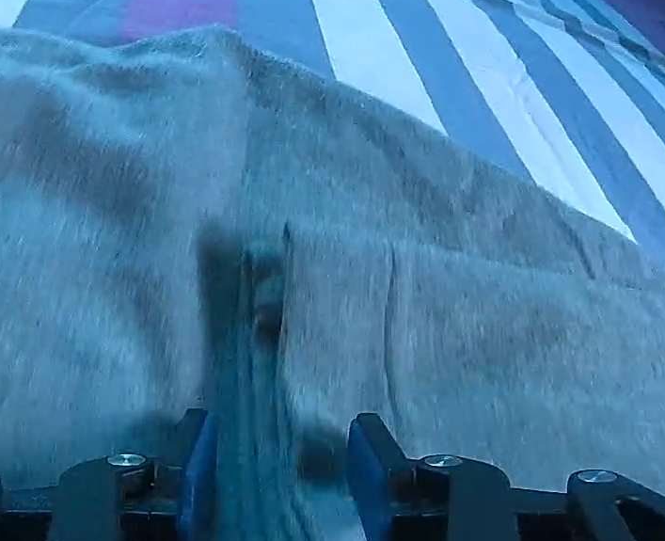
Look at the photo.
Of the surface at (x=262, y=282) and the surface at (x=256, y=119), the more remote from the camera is the surface at (x=256, y=119).
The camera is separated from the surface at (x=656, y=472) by eighteen centimetres.
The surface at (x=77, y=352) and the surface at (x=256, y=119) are twelve centimetres apart.
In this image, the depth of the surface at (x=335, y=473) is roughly fifteen centimetres.
